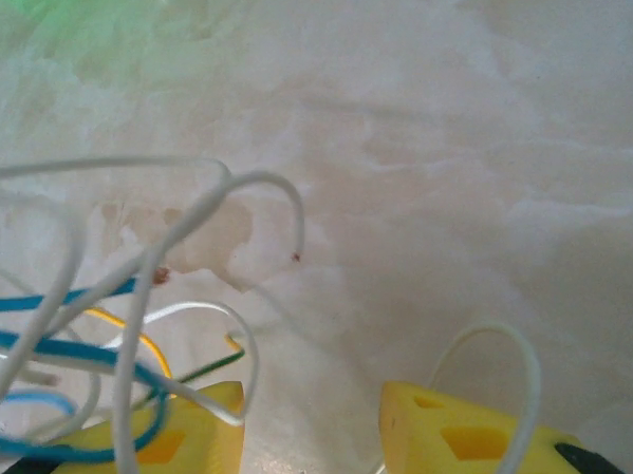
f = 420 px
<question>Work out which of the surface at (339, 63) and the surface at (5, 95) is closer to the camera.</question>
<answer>The closer one is the surface at (339, 63).</answer>
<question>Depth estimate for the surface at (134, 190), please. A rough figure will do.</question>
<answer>I'd say 15 cm.</answer>
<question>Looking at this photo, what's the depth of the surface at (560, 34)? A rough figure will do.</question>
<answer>About 9 cm from the camera.</answer>
